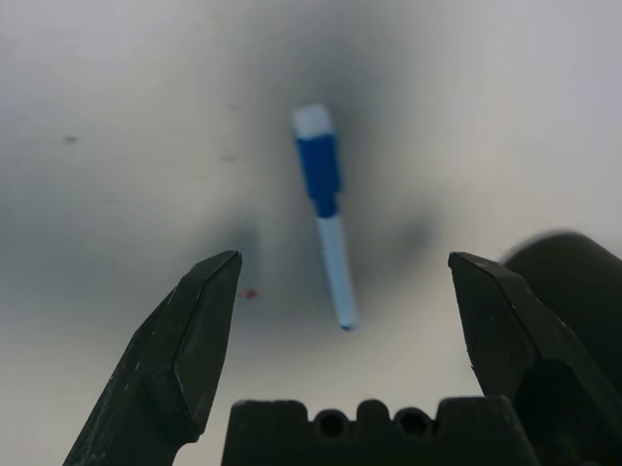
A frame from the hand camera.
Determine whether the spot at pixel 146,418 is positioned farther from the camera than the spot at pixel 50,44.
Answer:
No.
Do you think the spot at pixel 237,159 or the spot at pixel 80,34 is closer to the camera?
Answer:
The spot at pixel 80,34.
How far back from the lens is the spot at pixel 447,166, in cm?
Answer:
15.7 centimetres.
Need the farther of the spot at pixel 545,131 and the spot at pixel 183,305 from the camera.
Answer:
The spot at pixel 545,131.
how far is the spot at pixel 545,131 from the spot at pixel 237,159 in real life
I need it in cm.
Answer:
12.0 centimetres.
